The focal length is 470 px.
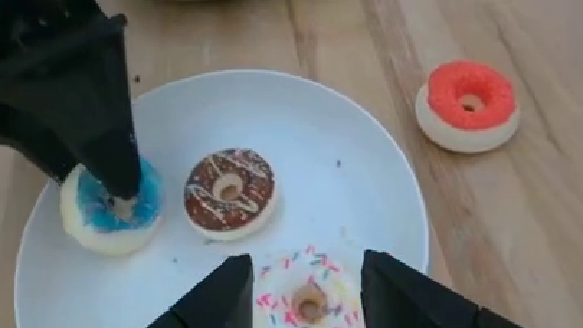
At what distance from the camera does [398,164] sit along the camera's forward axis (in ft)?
0.759

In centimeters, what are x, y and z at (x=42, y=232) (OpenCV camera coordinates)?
(-12.5, 3.4, 22.3)

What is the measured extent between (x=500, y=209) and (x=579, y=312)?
5.4cm

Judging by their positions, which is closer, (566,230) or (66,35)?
(66,35)

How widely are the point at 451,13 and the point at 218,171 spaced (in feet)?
0.592

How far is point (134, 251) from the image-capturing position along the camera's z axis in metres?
0.231

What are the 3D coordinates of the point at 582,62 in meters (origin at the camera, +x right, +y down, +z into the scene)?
(0.159, -0.055, 0.267)

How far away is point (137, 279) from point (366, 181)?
0.125m

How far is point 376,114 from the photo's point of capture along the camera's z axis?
0.266 meters

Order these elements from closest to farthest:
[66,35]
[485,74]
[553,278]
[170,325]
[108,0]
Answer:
[170,325] → [66,35] → [553,278] → [485,74] → [108,0]

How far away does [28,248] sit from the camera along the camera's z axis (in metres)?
0.216

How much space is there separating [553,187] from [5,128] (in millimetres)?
268

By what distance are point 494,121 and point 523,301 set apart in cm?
8.4

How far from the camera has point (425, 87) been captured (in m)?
0.248

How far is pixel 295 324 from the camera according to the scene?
188 mm

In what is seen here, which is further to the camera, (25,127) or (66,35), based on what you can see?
(25,127)

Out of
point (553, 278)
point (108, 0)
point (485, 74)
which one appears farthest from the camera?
point (108, 0)

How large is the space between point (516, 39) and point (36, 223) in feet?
0.928

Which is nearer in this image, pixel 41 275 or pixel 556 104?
pixel 41 275

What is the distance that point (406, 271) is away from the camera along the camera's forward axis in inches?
3.67

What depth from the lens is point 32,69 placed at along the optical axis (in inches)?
6.58

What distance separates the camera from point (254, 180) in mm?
228

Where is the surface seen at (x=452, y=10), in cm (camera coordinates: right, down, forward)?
(10.0, -9.5, 30.1)
